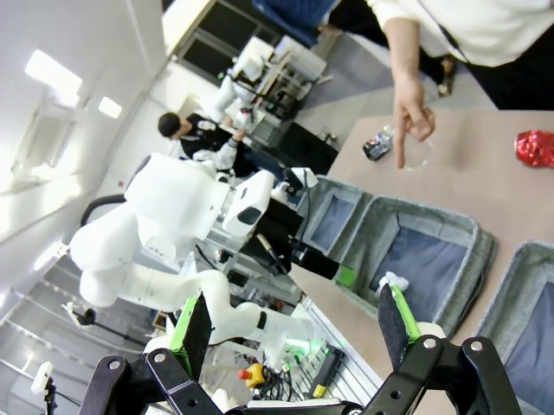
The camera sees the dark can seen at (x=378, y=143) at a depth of 0.85 m.
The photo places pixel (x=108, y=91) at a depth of 3.69 m.
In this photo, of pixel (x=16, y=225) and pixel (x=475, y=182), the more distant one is pixel (x=16, y=225).
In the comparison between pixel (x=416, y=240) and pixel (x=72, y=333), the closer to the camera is pixel (x=416, y=240).
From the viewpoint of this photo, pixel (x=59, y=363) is 2.81 m away.
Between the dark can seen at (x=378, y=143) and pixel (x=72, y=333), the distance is 4.15 m.
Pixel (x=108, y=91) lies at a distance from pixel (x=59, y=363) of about 3.57 m.
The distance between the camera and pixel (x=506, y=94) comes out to 0.59 m.
